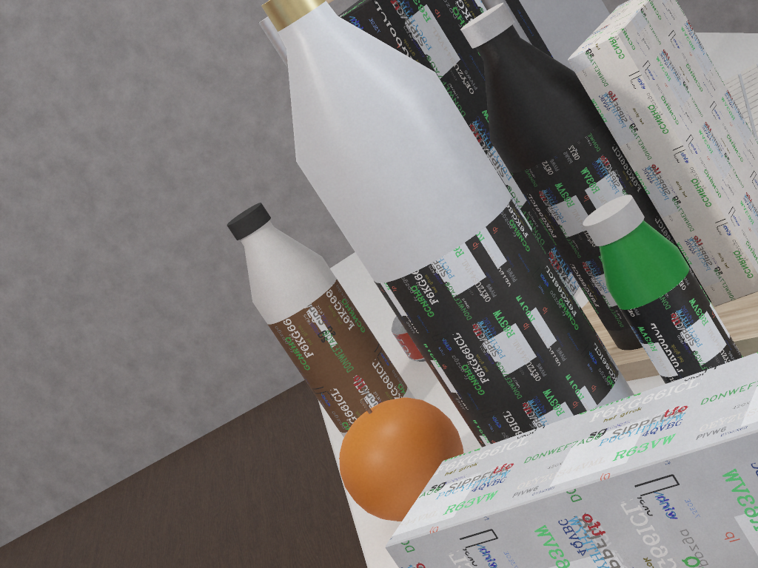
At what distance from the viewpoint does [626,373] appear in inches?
35.73

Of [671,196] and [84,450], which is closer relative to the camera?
[671,196]

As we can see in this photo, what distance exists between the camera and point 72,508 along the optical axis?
4.884m

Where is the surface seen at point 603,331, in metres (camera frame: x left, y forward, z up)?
(-0.148, 0.977, -0.032)

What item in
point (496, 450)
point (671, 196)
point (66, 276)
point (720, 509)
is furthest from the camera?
point (66, 276)

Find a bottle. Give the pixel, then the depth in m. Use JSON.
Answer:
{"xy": [315, 321], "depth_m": 1.065}

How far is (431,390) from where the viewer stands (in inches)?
44.11

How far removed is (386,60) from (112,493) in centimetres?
415.5

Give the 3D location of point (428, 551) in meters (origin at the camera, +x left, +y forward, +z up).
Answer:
(-0.024, 0.701, -0.127)

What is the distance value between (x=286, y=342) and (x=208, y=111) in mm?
3378

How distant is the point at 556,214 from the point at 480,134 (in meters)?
0.223

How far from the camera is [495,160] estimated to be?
3.627 ft

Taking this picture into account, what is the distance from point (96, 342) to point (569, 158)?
3946mm

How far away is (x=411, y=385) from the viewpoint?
1.160m

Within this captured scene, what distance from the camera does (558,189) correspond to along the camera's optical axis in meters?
0.882

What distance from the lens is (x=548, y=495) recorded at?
65.5cm

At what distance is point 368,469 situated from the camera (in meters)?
0.876

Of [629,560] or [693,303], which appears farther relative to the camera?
[693,303]
